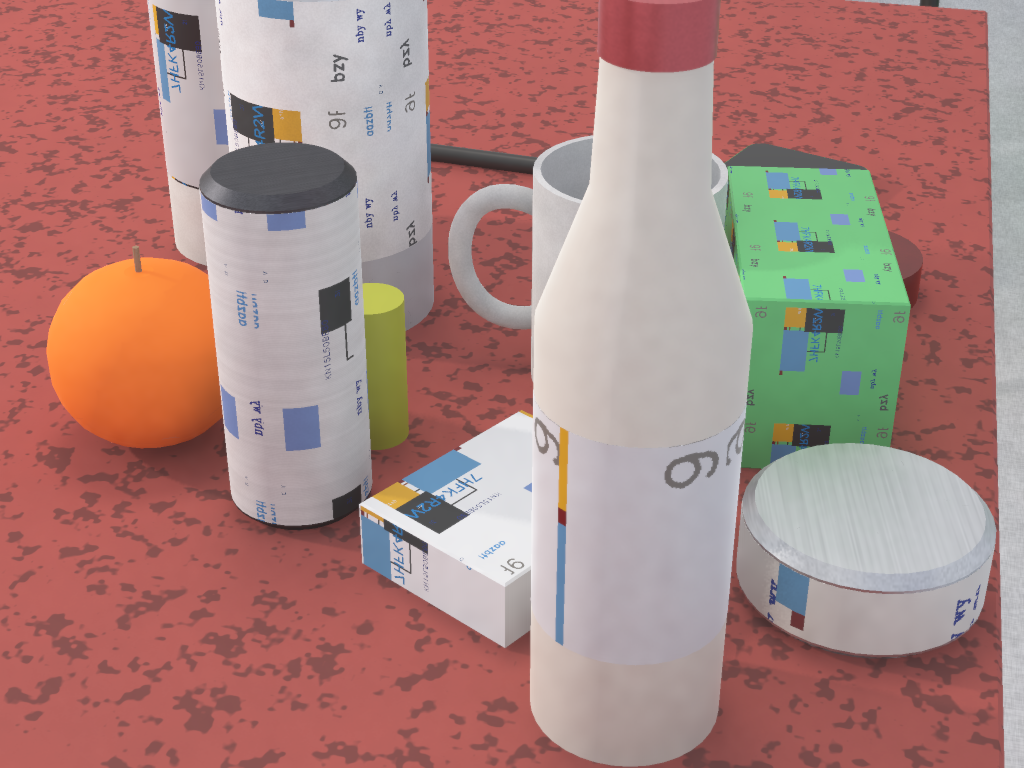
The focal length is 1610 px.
Who is nearer to the camera, the can @ x=865, y=550 or the bottle @ x=639, y=410? The bottle.
Which one is closer to the lens, the spot at pixel x=651, y=312 or the spot at pixel x=266, y=506, in this image? The spot at pixel x=651, y=312.
Based on this photo, what's the distance between the spot at pixel x=266, y=506 and the bottle @ x=639, y=410? (in metres) 0.205 metres.
what depth is the box @ x=816, y=308 at
(in metres) 0.589 metres.
Is it more than 0.27 metres from the camera to the spot at pixel x=376, y=525? (Y/N) Y.
In three-dimensional space, how far apart are the can @ x=865, y=550 and the spot at pixel x=651, y=312? (in metres) 0.153 metres.
Estimate depth: the spot at pixel x=137, y=731. (in metres) 0.499 metres.
